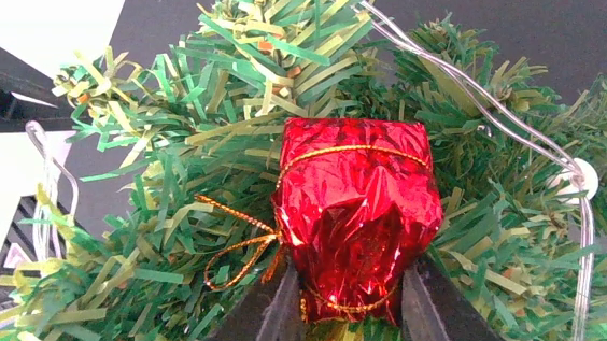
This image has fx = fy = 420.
Q: Held up as a printed transparency and seen from its reverse side, which side of the red foil gift-box ornament would the branches be on, right or left?
A: right
Q: If the branches slides left in the image, does the sideways gap between it and the red foil gift-box ornament get smaller?
A: no
